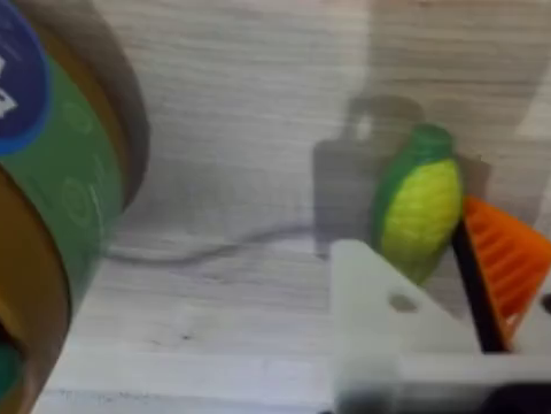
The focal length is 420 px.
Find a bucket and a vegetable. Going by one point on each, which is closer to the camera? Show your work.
Bucket: at (36, 219), depth ≈ 10.6 cm
Vegetable: at (420, 213), depth ≈ 17.7 cm
Depths: 10.6 < 17.7
Closer to the camera: bucket
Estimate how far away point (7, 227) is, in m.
0.097
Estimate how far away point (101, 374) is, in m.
0.253
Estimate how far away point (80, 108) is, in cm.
13.8
